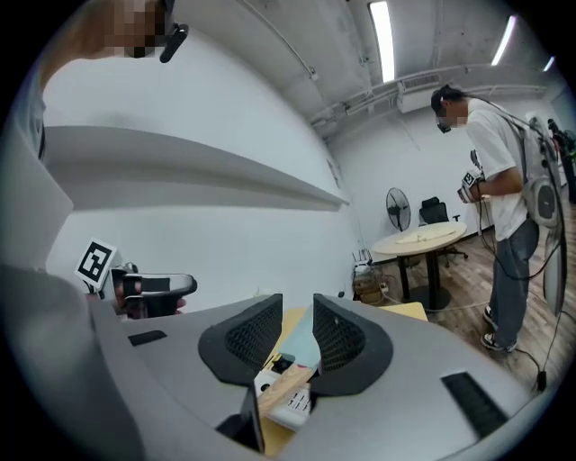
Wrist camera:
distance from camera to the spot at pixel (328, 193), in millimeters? The depth is 1405 millimeters.
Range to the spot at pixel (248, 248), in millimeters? 589 millimeters or so.
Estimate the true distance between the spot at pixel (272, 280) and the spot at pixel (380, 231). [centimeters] Straight line: 263.0 centimeters.
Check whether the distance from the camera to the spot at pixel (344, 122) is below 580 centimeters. yes
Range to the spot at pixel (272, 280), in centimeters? 64.9 centimeters or so.
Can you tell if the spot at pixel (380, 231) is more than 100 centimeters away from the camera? yes
